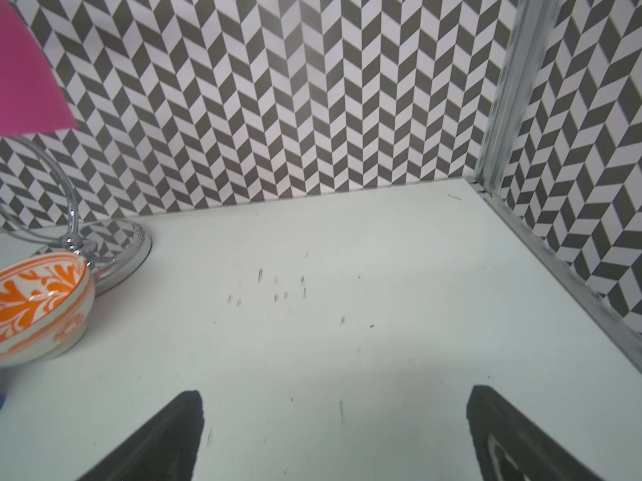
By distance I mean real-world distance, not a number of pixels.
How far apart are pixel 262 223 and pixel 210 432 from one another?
0.260 meters

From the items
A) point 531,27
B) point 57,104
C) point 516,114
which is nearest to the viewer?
point 57,104

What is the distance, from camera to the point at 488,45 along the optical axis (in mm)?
370

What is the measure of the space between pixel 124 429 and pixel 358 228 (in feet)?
1.001

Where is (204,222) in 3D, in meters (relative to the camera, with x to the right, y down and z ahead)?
(-0.180, -0.025, 0.416)

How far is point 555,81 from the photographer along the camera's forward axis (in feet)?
1.096

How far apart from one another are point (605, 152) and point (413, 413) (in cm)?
31.3

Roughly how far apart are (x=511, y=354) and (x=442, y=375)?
0.062m

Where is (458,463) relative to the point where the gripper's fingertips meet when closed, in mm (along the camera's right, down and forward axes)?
(86, 77, 71)

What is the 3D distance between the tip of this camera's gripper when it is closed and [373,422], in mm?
121

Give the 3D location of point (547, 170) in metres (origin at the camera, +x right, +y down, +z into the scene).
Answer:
(0.292, -0.084, 0.354)

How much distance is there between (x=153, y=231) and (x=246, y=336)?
267 millimetres

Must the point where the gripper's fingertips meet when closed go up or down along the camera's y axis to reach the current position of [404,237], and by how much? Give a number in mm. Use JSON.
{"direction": "up", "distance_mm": 57}

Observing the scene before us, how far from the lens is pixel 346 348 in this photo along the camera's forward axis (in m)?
0.233

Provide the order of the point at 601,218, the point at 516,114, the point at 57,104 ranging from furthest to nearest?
the point at 516,114, the point at 601,218, the point at 57,104

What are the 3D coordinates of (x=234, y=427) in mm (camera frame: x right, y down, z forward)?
(-64, 129, 193)

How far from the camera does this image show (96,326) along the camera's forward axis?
0.279 meters

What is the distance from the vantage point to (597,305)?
274 mm

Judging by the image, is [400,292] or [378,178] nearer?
[400,292]

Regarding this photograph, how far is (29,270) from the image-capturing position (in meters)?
0.277

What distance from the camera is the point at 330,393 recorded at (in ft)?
0.674

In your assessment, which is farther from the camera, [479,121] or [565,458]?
[479,121]

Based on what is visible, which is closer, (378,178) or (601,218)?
(601,218)

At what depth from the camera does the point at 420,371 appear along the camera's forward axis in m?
0.212

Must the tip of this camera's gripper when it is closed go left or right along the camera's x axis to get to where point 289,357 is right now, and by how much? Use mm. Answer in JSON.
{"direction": "left", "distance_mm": 27}

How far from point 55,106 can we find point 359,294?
0.294 m

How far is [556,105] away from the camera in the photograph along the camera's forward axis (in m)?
0.335
